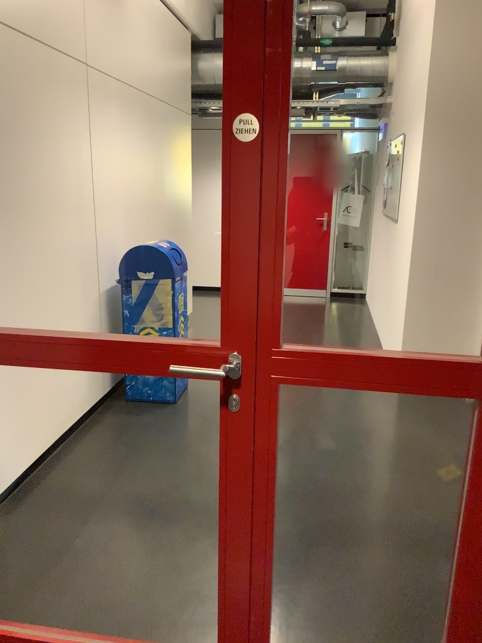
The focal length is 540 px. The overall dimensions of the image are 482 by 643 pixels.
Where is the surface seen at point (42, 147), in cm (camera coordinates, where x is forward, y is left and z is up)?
(269, 99, 87)

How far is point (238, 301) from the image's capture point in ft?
4.30

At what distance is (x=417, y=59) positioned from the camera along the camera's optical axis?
3.81 metres

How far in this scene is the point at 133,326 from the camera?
365cm

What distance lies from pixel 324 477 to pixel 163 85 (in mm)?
3693

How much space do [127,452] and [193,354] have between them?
187 cm

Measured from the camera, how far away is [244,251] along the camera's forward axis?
128 cm

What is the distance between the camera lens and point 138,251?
3.55m

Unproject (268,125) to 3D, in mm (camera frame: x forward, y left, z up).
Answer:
(1188, -62, 435)

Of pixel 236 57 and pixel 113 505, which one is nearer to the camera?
pixel 236 57

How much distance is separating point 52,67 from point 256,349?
2.22 meters

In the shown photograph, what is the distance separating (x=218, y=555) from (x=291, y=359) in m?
0.63

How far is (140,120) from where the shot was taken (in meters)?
4.17

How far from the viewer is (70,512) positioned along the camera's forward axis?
8.14 feet

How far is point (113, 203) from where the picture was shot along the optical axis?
11.9ft

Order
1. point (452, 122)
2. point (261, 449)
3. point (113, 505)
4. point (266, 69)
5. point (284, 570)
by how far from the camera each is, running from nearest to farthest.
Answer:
point (266, 69) < point (261, 449) < point (284, 570) < point (113, 505) < point (452, 122)

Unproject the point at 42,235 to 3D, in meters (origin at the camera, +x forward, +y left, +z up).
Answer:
(2.74, 1.01, 0.44)

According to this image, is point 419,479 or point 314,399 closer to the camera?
point 419,479

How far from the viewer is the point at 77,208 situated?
312 centimetres

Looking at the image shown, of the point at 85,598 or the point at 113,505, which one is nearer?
the point at 85,598

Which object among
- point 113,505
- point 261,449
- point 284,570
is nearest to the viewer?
point 261,449

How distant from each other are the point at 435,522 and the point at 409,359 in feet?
4.90

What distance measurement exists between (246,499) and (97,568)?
1.02 m
